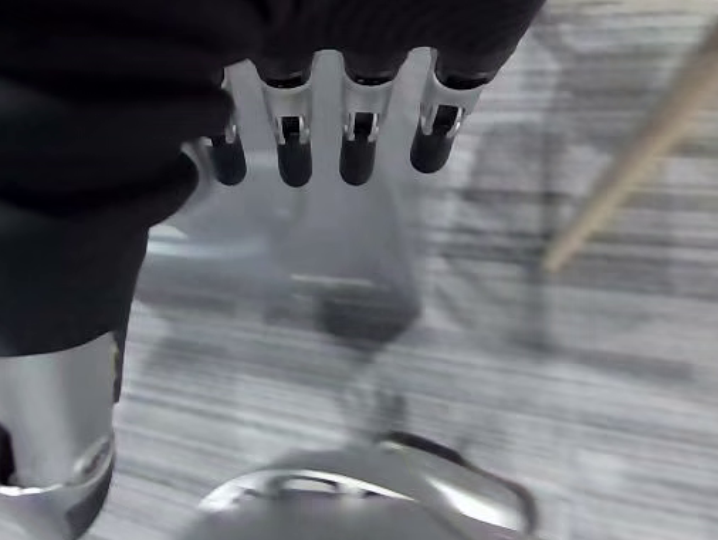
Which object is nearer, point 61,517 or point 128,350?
point 61,517

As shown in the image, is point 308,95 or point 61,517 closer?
point 61,517

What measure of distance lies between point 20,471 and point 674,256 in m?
0.64

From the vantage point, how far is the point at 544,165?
1.964 feet

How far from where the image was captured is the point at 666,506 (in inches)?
19.12

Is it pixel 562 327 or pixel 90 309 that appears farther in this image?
pixel 562 327

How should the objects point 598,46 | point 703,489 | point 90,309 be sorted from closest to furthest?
point 90,309 → point 703,489 → point 598,46

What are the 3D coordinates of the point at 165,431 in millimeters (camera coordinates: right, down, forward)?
(-290, 241, 622)

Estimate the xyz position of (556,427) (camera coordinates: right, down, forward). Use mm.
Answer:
(230, 183, 524)

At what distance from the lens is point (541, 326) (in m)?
0.55

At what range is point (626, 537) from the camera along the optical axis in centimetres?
48.6

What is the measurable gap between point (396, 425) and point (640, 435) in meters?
0.27

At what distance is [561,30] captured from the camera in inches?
25.24

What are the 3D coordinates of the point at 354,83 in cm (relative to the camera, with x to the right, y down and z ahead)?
(-0.1, -4.7, 10.8)

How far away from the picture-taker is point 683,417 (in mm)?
502

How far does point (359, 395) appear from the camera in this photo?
1.895ft

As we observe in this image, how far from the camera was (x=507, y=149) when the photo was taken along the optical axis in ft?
2.02

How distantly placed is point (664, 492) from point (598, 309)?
0.20 meters

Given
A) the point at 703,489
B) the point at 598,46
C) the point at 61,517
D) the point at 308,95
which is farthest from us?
the point at 598,46

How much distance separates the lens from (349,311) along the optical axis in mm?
607

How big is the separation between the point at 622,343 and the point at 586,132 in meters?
0.28

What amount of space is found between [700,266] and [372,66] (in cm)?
59.8

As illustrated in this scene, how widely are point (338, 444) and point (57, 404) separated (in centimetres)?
53.5
